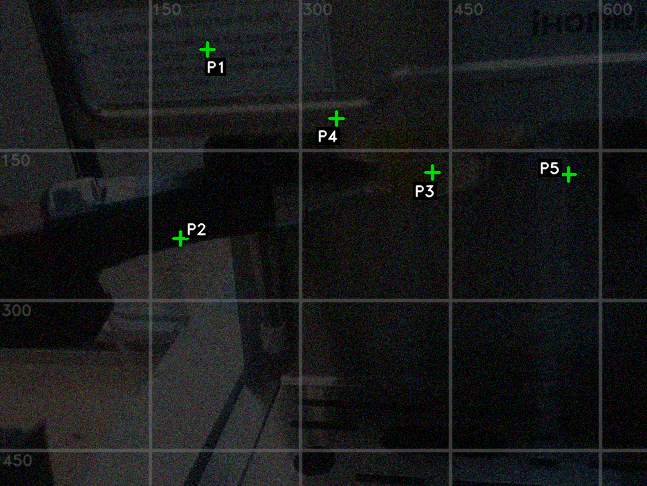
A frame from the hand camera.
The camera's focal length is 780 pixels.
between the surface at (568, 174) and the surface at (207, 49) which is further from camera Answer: surface at (568, 174)
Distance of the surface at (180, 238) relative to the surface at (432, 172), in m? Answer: 0.090
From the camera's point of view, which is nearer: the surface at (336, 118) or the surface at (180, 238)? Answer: surface at (336, 118)
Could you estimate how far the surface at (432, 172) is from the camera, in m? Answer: 0.262
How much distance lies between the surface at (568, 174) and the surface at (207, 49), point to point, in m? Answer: 0.175
